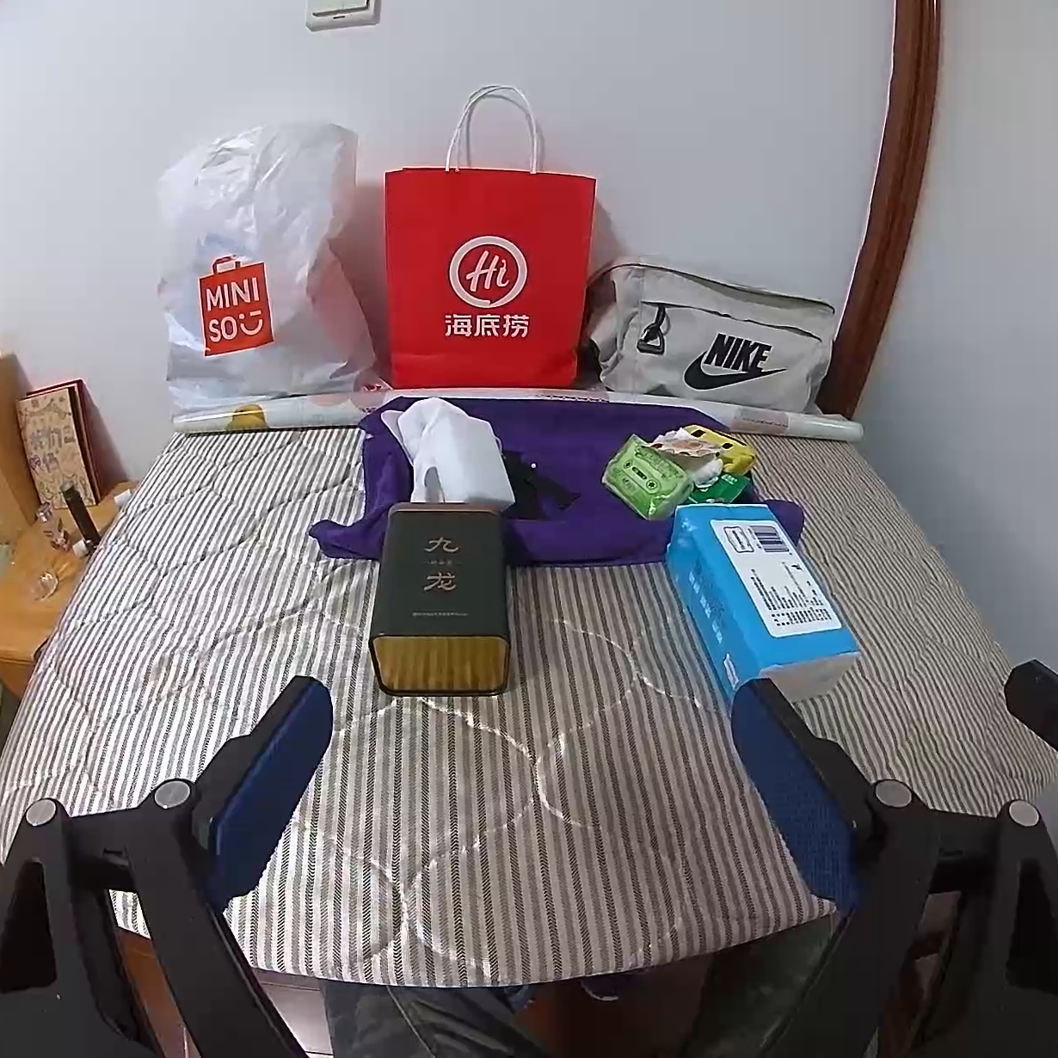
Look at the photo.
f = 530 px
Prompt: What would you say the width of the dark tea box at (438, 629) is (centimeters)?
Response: 7.7 cm

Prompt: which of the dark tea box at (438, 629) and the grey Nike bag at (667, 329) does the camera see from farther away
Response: the grey Nike bag

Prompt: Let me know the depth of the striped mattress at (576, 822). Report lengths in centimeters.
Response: 26.8 cm

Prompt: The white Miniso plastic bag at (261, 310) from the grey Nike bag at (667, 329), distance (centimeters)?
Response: 46.2 cm

